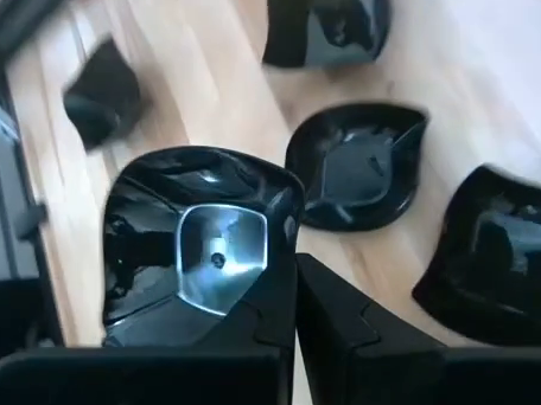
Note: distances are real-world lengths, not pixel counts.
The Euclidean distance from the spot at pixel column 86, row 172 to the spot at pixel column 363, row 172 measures 0.330 metres.
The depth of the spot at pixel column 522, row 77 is 0.237 metres.
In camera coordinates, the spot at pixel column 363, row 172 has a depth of 0.247 metres.
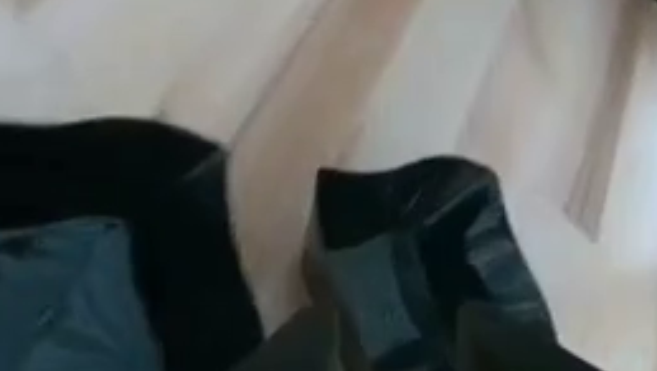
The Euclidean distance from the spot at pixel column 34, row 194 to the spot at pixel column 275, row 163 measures 0.096 metres.
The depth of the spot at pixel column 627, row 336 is 0.373 metres.
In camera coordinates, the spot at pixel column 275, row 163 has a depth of 0.294 metres.
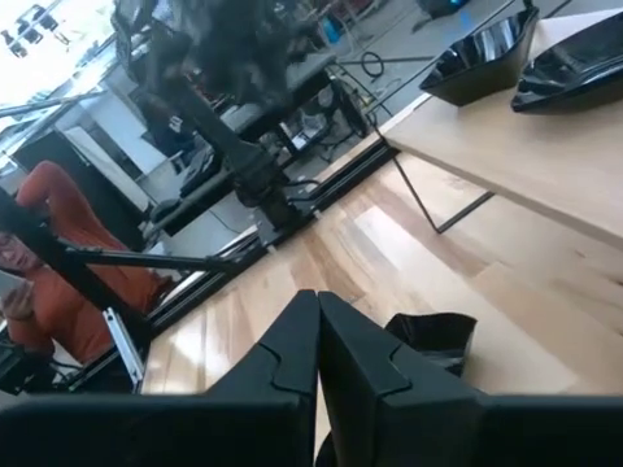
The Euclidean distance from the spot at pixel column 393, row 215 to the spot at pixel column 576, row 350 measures 0.326 metres.
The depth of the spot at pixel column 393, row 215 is 0.623 metres.
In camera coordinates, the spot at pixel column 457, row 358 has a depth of 0.354 metres.
